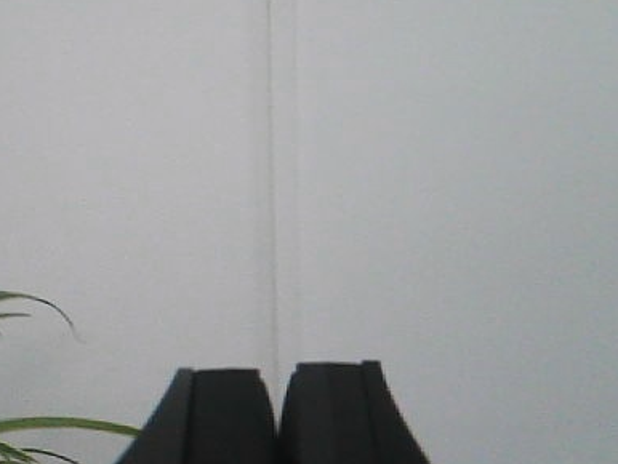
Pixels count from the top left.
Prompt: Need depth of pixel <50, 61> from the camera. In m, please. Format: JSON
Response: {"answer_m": 0.786}

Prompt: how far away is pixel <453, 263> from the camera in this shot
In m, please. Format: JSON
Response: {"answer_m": 0.850}

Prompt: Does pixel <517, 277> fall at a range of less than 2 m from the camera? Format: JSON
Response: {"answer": true}

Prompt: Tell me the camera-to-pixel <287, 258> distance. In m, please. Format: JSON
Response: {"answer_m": 0.830}

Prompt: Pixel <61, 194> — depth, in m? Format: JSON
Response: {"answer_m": 0.800}

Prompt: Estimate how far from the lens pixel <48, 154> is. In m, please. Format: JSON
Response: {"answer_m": 0.794}

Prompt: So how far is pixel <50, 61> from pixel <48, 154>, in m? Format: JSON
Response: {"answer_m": 0.094}

